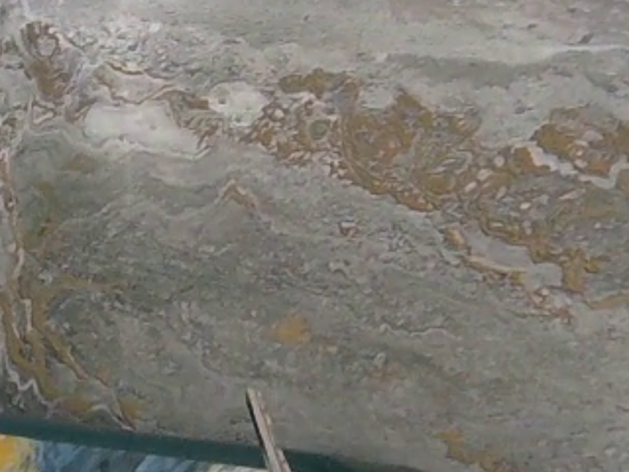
Q1. Work out how far pixel x=551, y=415 is from the key at pixel x=278, y=465. (in millimeters) Just the number.
A1. 83

Q2. Of pixel x=42, y=274 and the key at pixel x=278, y=465, which sits deeper in the scene?
A2. pixel x=42, y=274

Q3. Along the viewing direction, how far away is pixel x=551, y=415? (in millimeters) Just the number.
A3. 168

Q4. Is it more than 400 mm from the camera to pixel x=352, y=235? Return a boolean.
A4. False

Q5. Camera distance of pixel x=478, y=372? (in millimeters) Just the number.
A5. 175

Q6. Going by depth from the camera, is pixel x=199, y=370 the nearer one relative to pixel x=582, y=400? Return a boolean.
A6. False

